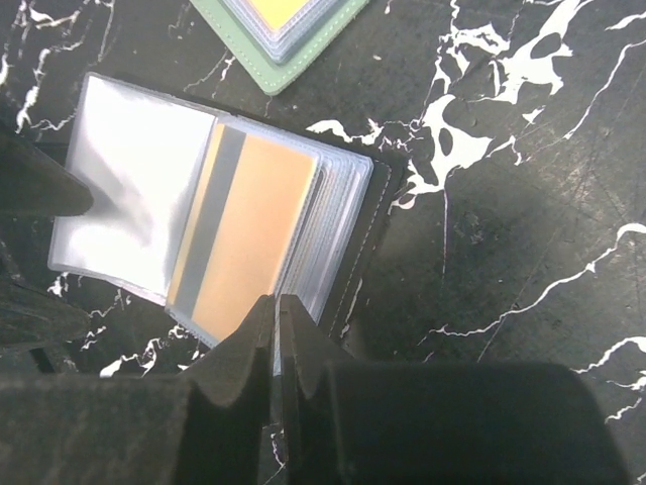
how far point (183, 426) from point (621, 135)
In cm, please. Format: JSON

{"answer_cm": 16.4}

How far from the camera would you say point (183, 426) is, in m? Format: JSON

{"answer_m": 0.032}

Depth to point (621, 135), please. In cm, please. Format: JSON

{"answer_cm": 14.8}

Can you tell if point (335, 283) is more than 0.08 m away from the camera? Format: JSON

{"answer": true}

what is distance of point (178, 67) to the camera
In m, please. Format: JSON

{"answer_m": 0.209}

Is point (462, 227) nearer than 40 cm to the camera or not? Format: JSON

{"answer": true}

